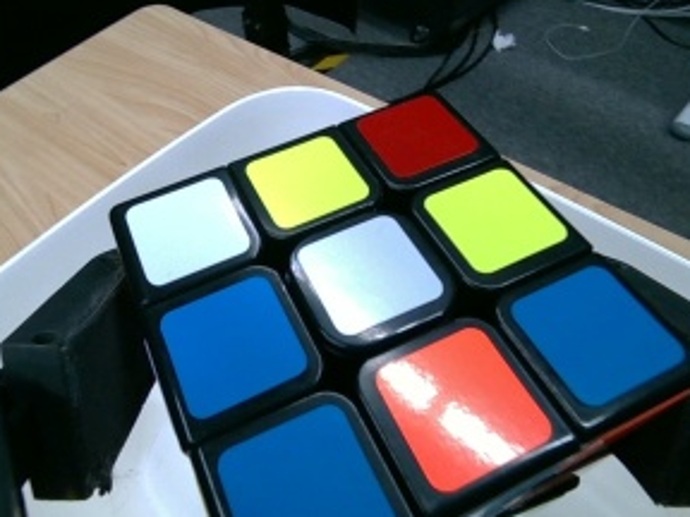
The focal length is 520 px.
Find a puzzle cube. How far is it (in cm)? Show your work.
Location: (398, 317)
Opposite edges: (171, 416), (595, 252)
Size in pixels = sqrt((595 - 171)**2 + (416 - 252)**2) = 455 px
Physical size ~ 6.5 cm
Depth = focal length * physical size / size in pixels = 520 * 6.5 / 455 = 7.4 cm
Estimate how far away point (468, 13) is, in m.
1.463
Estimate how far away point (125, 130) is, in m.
0.436
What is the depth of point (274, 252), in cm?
8.2
